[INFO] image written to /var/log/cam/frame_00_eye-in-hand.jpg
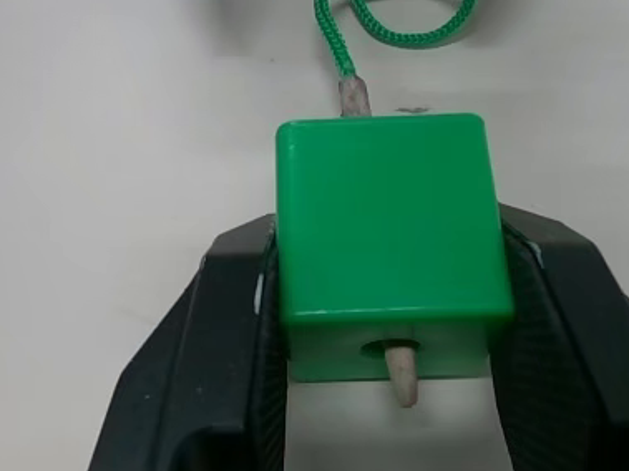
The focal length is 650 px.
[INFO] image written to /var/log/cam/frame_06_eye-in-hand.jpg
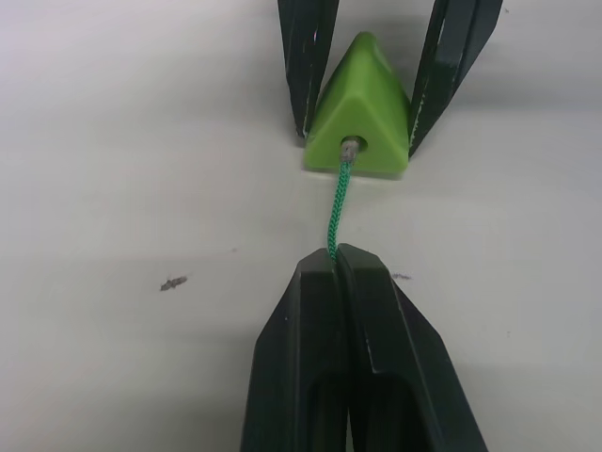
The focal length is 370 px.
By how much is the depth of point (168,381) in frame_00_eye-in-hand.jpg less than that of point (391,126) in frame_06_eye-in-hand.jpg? 4.0 centimetres
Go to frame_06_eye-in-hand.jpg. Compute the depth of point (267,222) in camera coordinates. 11.0 centimetres
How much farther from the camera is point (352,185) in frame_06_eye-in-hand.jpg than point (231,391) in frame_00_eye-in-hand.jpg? 5.2 centimetres
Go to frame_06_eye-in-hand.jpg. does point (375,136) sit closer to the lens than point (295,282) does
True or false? false
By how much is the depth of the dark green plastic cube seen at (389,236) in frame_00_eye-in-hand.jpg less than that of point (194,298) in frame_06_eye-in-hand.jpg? 2.0 centimetres
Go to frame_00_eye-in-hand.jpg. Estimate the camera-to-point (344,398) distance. 9.6 centimetres
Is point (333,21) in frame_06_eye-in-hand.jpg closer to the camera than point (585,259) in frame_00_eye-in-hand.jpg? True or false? false
